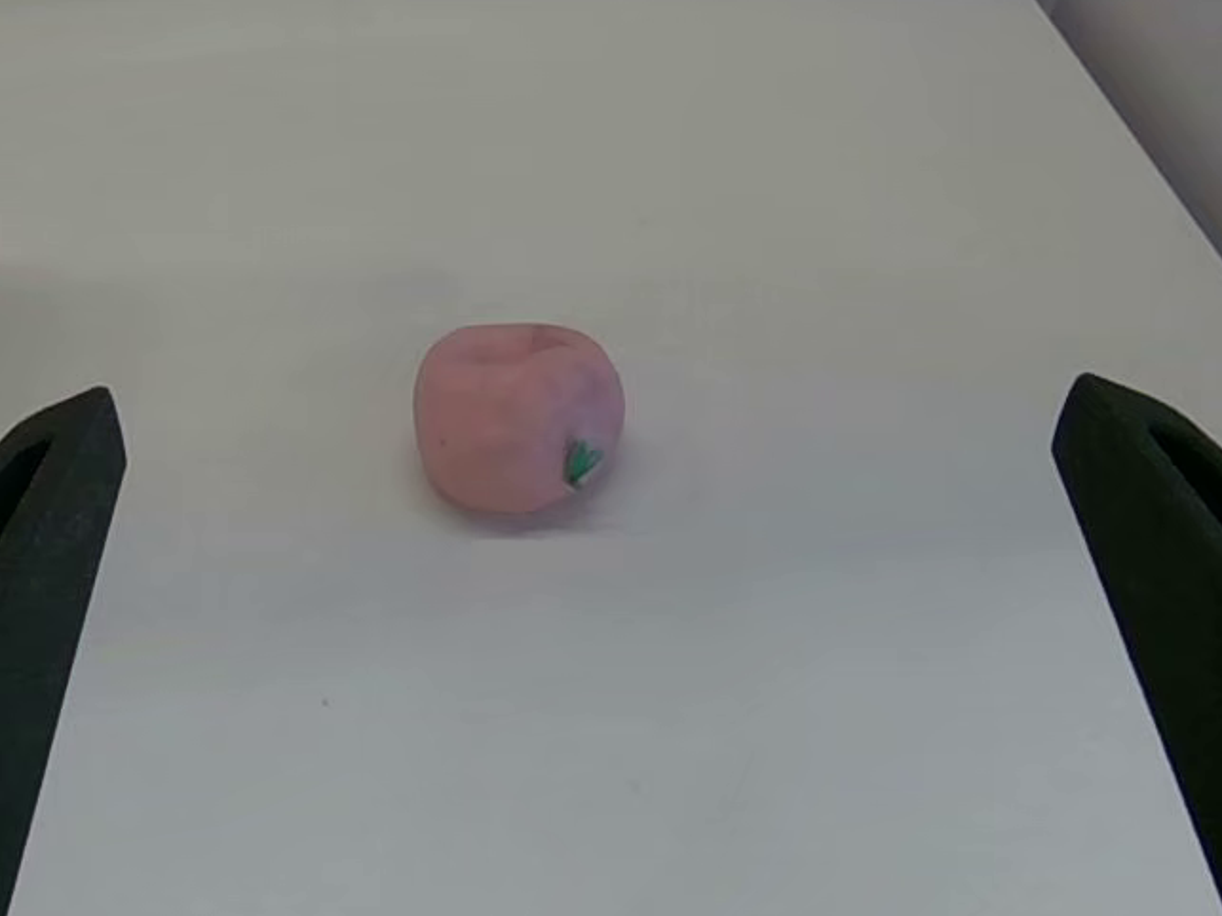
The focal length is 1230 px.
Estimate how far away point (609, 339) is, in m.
0.453
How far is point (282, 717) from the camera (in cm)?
34.0
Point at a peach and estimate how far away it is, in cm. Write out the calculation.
Position in the image: (519, 417)
Edges: (415, 425), (624, 425)
Size in pixels = 624 - 415 = 209 px
True size: about 6.4 cm
Distance from the camera = focal length * true size / size in pixels = 1230 * 6.4 / 209 = 37.7 cm
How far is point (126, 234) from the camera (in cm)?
51.0
